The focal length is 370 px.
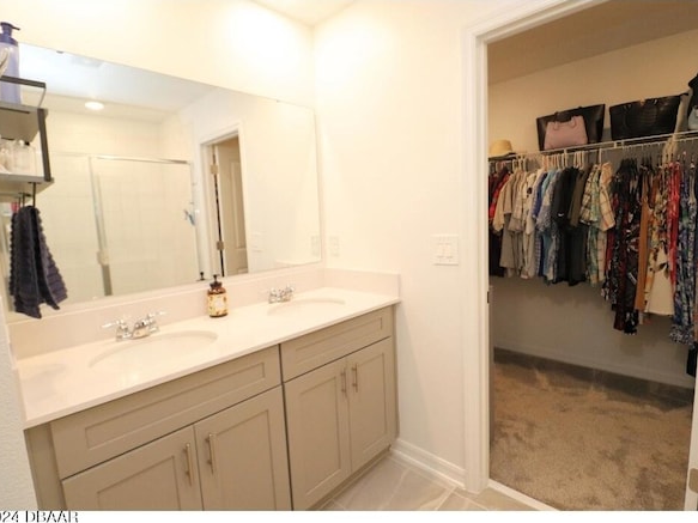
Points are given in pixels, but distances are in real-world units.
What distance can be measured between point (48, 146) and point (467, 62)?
1.59m

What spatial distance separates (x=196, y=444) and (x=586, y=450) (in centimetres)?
193

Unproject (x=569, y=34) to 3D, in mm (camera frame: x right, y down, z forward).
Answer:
(1430, -1475, 2378)

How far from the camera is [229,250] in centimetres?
187

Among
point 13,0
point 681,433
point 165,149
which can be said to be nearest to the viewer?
point 13,0

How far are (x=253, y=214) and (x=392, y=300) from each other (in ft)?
2.82

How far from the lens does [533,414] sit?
2277mm

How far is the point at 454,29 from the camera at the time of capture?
154cm

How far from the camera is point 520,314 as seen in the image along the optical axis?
10.4ft

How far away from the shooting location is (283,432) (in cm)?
140

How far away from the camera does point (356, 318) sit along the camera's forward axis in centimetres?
167

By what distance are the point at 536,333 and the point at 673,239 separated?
1309 millimetres

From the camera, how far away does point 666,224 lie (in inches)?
80.5

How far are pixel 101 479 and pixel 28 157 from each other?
0.99 metres

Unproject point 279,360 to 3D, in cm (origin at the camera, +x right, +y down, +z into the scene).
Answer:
(-26, 37, 137)

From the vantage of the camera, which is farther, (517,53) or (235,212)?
(517,53)

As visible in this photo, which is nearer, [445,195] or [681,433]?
[445,195]

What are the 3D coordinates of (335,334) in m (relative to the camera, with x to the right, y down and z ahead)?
(-0.06, 0.31, 1.58)

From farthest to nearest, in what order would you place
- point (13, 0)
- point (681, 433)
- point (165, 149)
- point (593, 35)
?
point (593, 35), point (681, 433), point (165, 149), point (13, 0)

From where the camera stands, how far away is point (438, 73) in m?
1.60

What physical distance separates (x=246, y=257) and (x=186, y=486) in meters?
1.06

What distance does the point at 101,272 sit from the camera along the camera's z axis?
144cm

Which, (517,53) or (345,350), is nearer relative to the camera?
(345,350)
